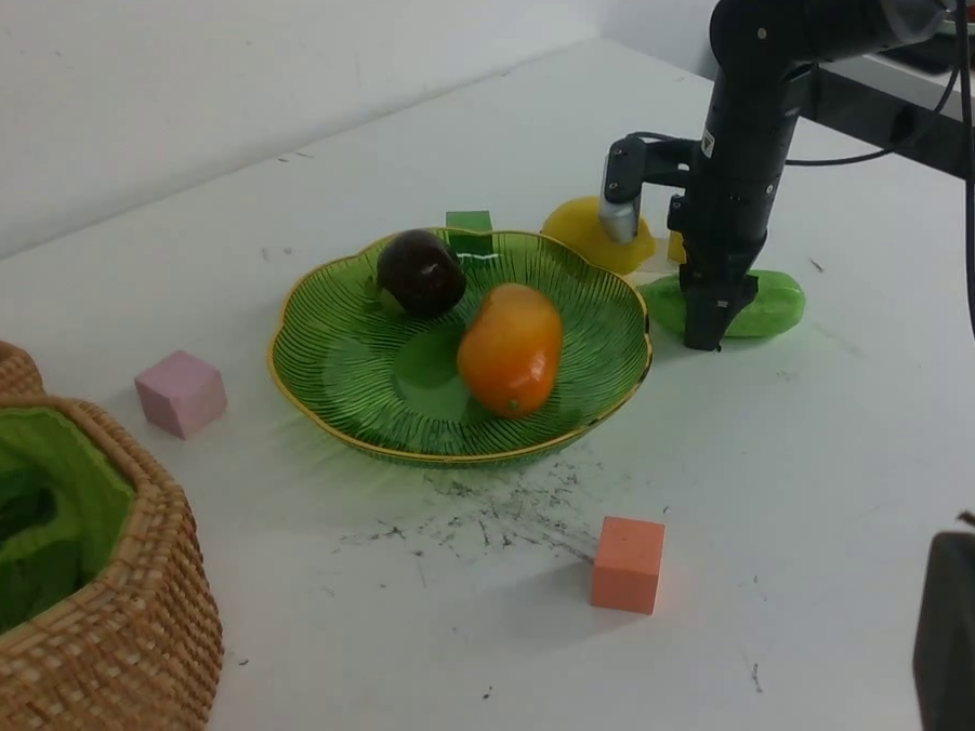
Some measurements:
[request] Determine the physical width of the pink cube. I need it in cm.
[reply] The real width of the pink cube is roughly 5.0 centimetres.
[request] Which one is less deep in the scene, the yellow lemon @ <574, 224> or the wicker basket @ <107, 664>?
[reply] Between the yellow lemon @ <574, 224> and the wicker basket @ <107, 664>, the lens is nearest to the wicker basket.
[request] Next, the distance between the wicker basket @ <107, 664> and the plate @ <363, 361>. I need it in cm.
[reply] The wicker basket @ <107, 664> and the plate @ <363, 361> sit about 29.2 centimetres from each other.
